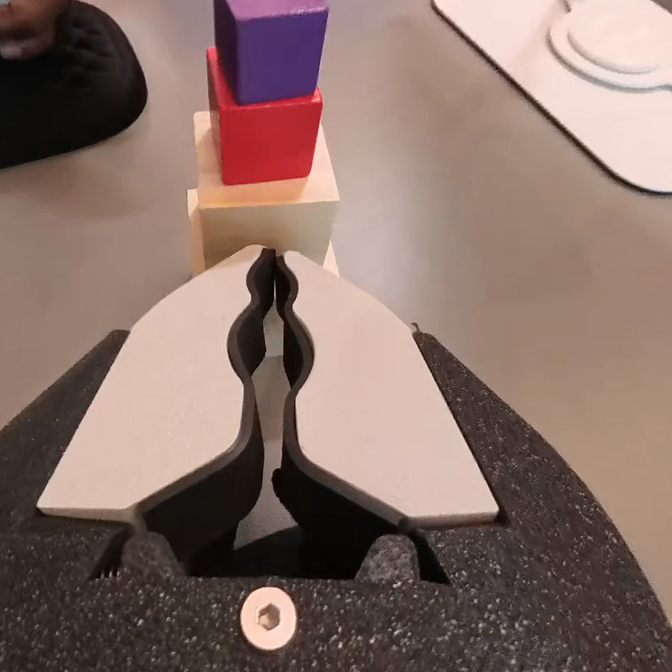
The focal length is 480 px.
Query: How far does the point at (533, 224) lie from the point of view of this shot (centimetres)?
Result: Approximately 26 cm.
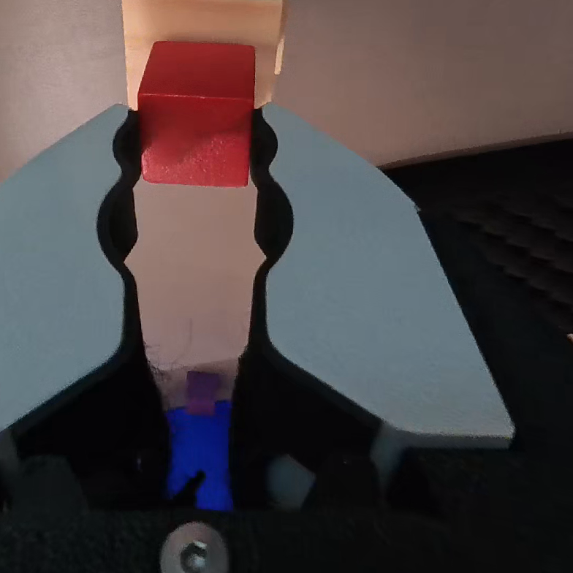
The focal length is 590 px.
Query: How far does the point at (289, 161) lie from the point of view of this shot (centimetres)?
Result: Approximately 11 cm.
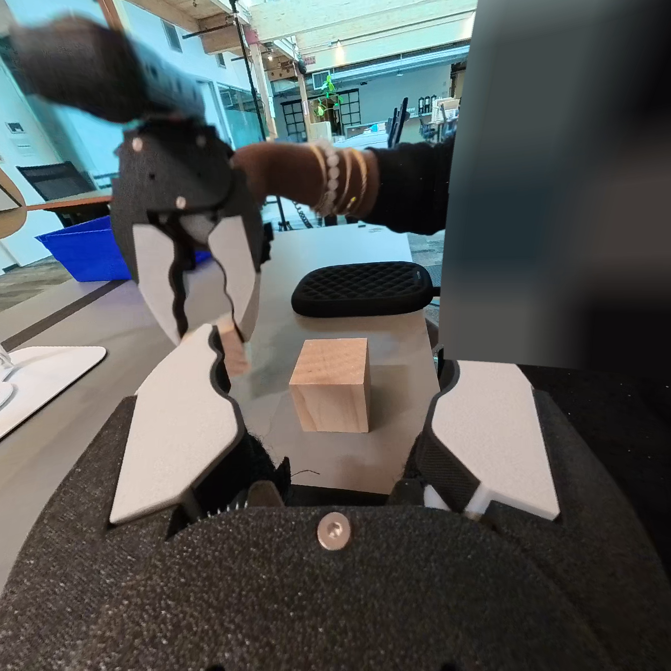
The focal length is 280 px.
Query: How far does the point at (334, 222) lie from the point of view of this shot (centimetres)?
Result: Approximately 189 cm.
